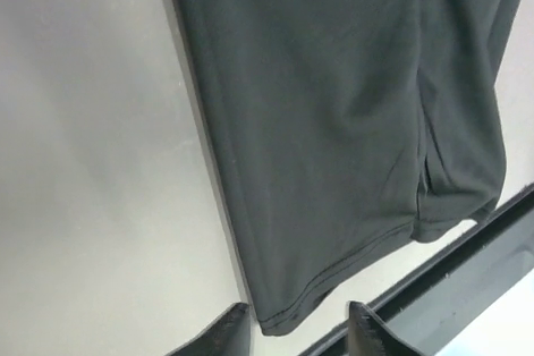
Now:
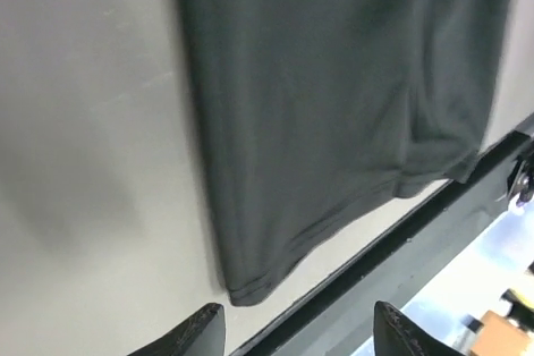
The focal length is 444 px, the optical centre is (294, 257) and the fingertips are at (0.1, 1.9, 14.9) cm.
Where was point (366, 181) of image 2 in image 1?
[382, 226]
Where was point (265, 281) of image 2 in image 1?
[290, 314]
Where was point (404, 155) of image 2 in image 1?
[418, 203]
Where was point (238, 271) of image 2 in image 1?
[265, 305]
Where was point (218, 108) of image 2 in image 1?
[235, 174]
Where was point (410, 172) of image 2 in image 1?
[429, 220]
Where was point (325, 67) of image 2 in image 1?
[336, 134]
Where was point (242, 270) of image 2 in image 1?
[268, 303]
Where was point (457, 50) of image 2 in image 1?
[458, 121]
